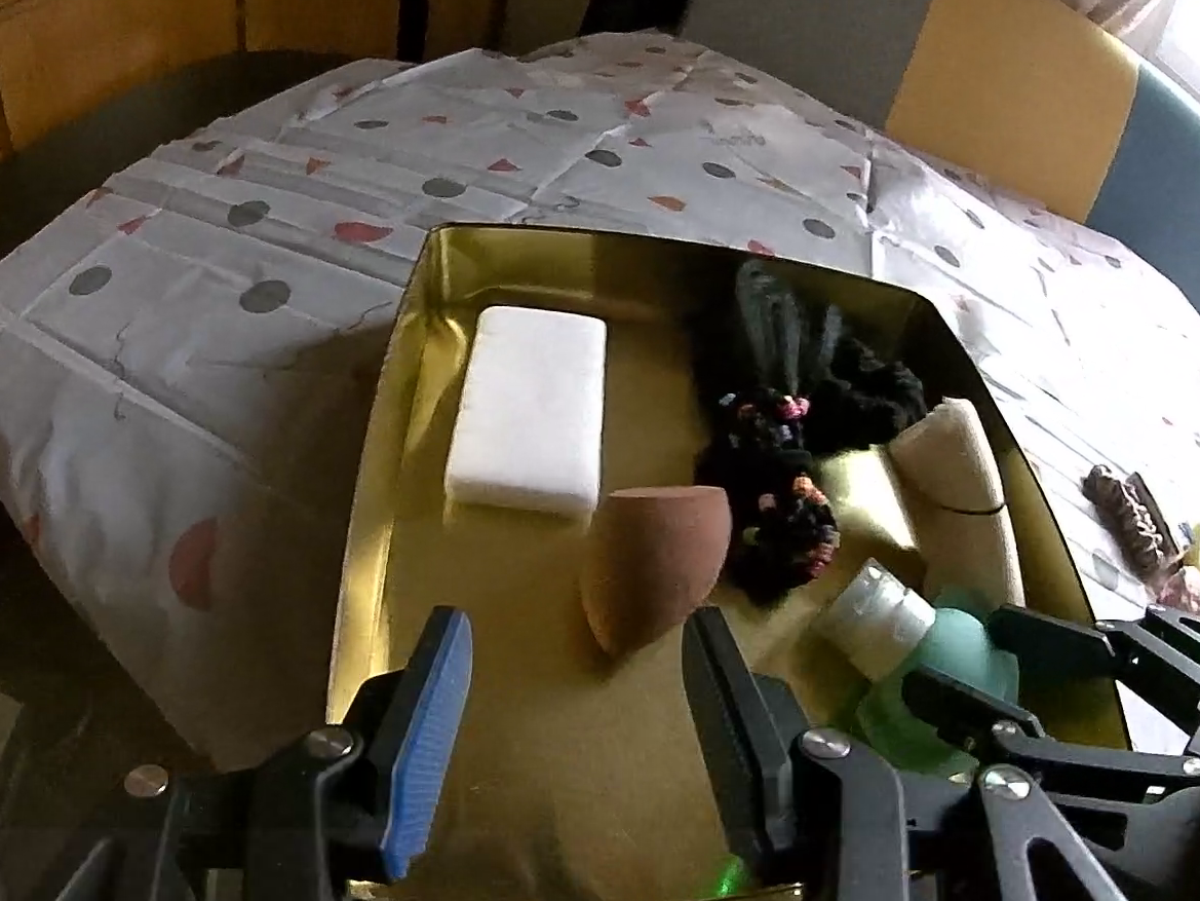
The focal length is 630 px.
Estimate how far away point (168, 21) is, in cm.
54.5
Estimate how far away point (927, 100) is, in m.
0.772
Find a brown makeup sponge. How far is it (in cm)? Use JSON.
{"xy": [655, 558], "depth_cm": 19.8}
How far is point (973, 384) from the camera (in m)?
0.276
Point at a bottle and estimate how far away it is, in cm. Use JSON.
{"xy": [908, 641], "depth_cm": 19.4}
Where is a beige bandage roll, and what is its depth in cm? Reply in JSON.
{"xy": [959, 496], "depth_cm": 22.7}
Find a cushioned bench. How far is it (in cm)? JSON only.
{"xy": [1000, 43], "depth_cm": 66.6}
